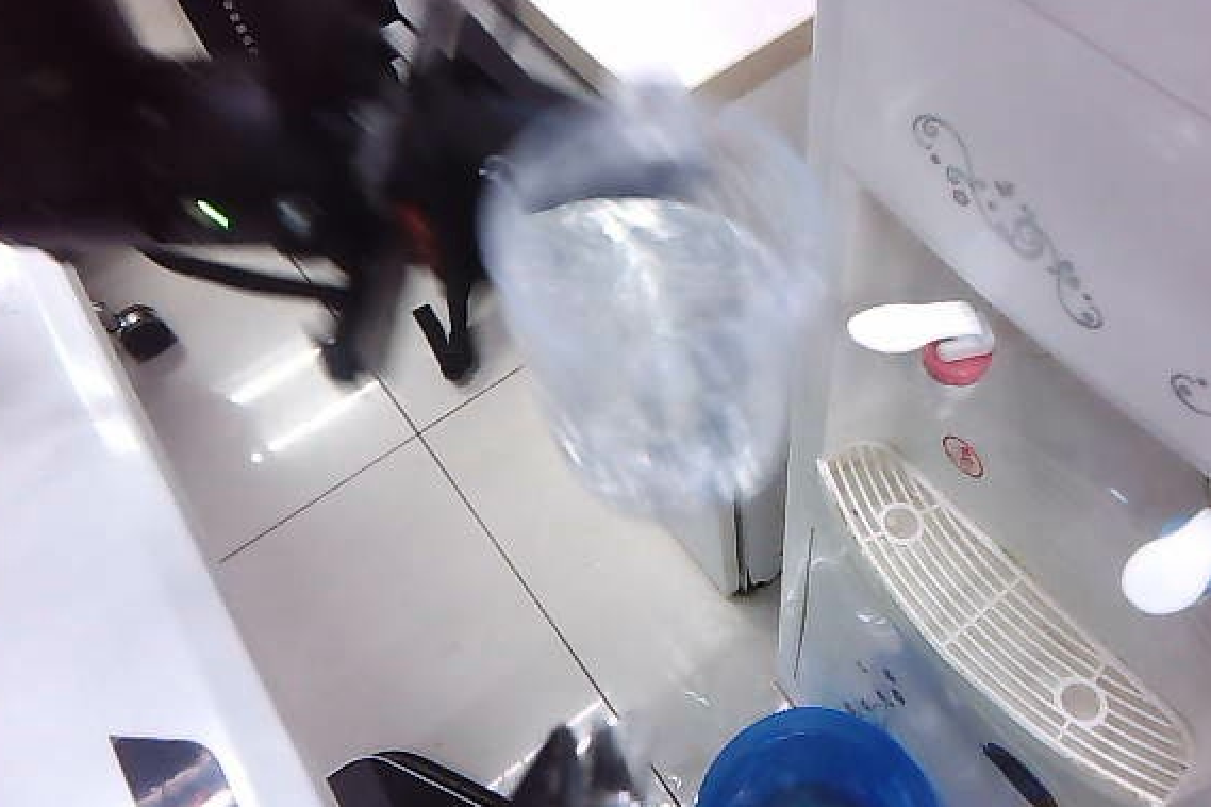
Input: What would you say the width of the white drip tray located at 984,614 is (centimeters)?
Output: I'd say 6.0 centimeters.
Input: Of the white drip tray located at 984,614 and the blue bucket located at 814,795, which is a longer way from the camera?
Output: The blue bucket is deeper.
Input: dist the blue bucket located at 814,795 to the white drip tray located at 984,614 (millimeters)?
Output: The distance is about 454 millimeters.
